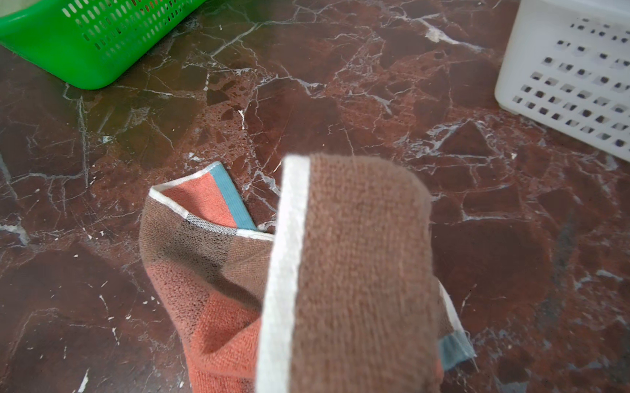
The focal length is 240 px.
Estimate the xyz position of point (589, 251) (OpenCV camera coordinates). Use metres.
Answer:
(0.198, 0.037, 0.183)

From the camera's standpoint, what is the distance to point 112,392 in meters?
0.165

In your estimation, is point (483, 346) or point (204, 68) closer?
point (483, 346)

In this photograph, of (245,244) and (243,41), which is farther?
(243,41)

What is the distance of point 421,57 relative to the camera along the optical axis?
28.0 cm

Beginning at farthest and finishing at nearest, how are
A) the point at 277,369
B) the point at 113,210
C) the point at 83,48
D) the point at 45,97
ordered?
1. the point at 45,97
2. the point at 83,48
3. the point at 113,210
4. the point at 277,369

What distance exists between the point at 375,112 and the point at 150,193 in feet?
0.737

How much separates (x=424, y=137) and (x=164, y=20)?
360 millimetres

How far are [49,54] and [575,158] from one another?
1.671 feet

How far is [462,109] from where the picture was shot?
24.5 cm

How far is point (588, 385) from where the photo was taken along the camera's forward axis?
0.152 m

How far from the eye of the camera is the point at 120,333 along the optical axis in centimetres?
18.1

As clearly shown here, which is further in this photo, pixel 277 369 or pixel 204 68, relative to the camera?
pixel 204 68

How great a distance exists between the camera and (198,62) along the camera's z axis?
1.011ft

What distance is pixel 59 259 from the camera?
20.9 centimetres

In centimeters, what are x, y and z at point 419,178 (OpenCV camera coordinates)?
(9.1, -1.5, 21.7)

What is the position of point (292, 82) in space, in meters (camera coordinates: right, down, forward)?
(-0.027, -0.122, 0.280)

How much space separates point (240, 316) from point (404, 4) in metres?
0.388

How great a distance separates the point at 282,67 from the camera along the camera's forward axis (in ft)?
0.955

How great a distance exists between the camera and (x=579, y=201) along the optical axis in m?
0.199

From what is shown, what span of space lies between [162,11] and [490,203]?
1.407 feet

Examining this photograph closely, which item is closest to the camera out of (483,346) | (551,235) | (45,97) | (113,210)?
(483,346)

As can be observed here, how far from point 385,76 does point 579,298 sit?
0.237 m
